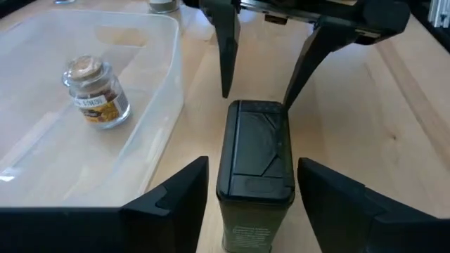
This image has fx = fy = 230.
Operator: sideways and vertical correction to aim the gripper at the tin located at (x=255, y=159)? Answer in inches. Return JSON. Use signs: + is right and up.
Robot: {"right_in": 0.1, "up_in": 0.4}
Operator: Estimate depth: the tin located at (x=255, y=159). Answer in inches. Return JSON.
Robot: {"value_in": 3.8}
